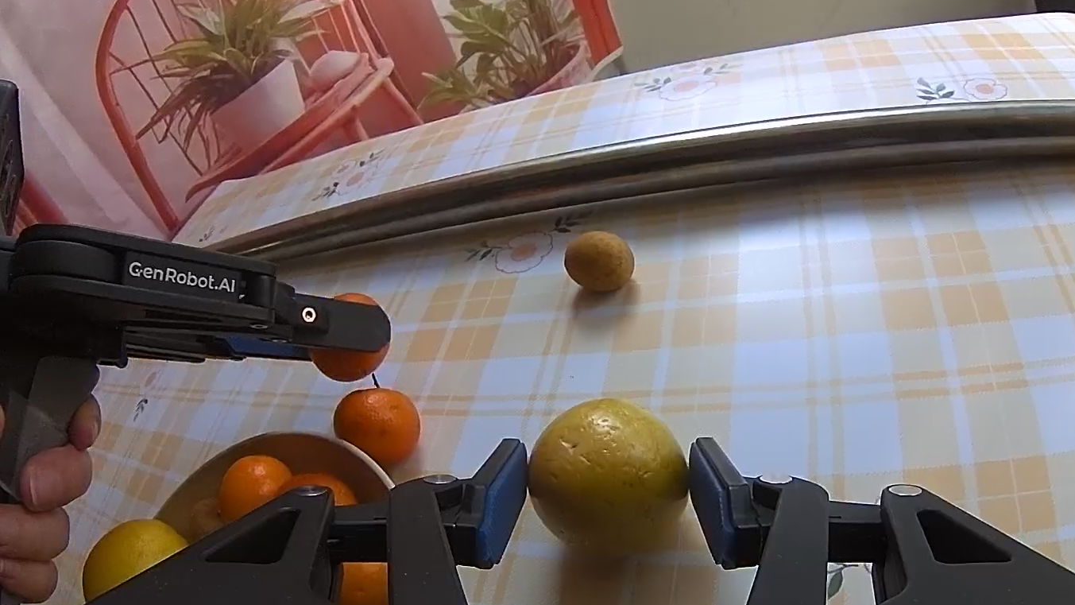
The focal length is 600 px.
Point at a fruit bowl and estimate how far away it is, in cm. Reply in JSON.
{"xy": [319, 447], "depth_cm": 21.1}
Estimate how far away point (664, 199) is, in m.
0.29
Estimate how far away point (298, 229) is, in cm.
35.8
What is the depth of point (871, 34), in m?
0.36
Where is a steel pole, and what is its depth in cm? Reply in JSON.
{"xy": [716, 157], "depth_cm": 26.5}
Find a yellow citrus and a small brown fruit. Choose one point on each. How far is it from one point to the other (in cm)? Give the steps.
Yellow citrus: at (609, 471), depth ≈ 13.2 cm
Small brown fruit: at (598, 260), depth ≈ 24.6 cm
Gap across the image ≈ 5.8 cm
Depth gap = 24.6 - 13.2 = 11.4 cm
Total distance = √(gap across the image² + depth gap²) = √(5.8² + 11.4²) = 12.8 cm
